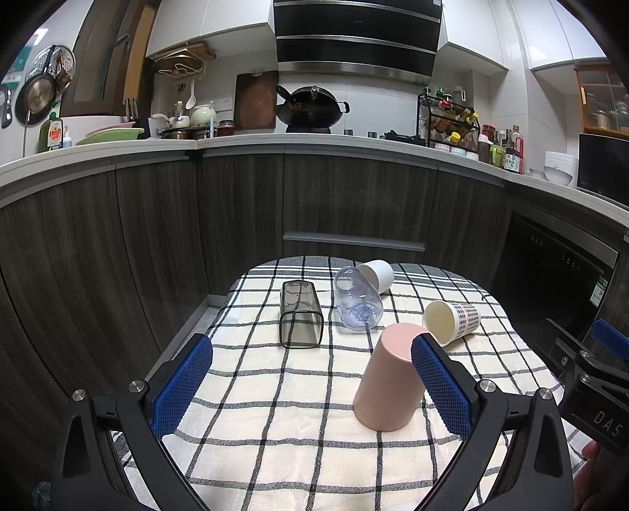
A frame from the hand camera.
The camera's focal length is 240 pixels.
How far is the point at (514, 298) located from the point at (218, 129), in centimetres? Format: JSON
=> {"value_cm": 172.8}
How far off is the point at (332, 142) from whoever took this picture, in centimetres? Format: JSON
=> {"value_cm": 77.0}
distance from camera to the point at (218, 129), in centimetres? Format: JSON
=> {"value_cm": 115.7}
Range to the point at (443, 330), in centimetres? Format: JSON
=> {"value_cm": 32.2}
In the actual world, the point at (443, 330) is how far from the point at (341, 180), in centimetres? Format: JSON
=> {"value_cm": 68.8}
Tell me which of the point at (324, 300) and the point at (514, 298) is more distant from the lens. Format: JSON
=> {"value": "point at (514, 298)"}
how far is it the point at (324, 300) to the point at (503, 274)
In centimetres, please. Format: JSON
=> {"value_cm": 93.2}
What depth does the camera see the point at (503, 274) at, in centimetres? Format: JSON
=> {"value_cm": 84.0}
